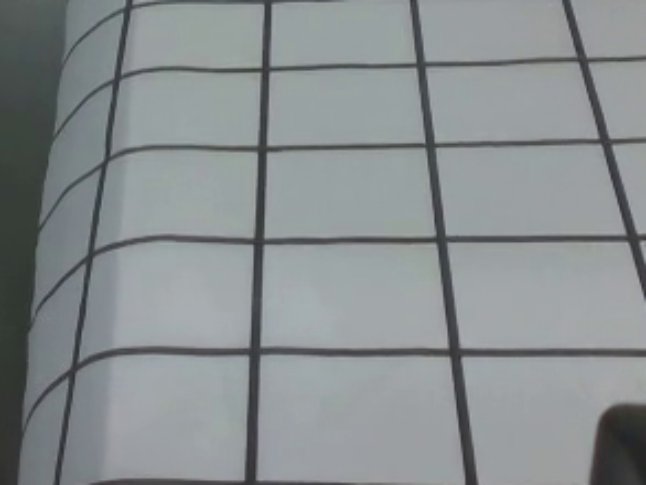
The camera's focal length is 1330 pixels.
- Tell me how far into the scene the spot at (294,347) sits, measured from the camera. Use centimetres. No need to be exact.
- That's 32cm.
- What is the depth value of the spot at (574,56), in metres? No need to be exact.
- It's roughly 0.41m from the lens.
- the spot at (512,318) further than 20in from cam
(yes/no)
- no
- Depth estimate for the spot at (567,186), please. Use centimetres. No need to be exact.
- Approximately 36cm.
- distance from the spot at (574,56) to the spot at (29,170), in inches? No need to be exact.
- Estimated: 14in.
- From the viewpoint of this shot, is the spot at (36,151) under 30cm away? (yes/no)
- no
